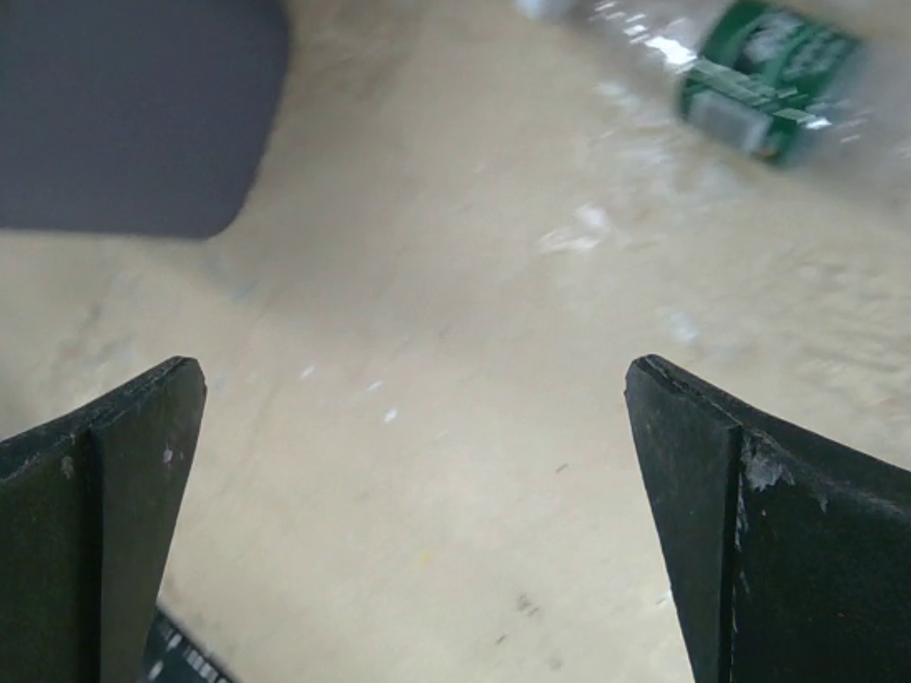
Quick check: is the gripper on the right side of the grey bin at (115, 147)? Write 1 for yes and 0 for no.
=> 1
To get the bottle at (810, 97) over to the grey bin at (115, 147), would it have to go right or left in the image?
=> Left.
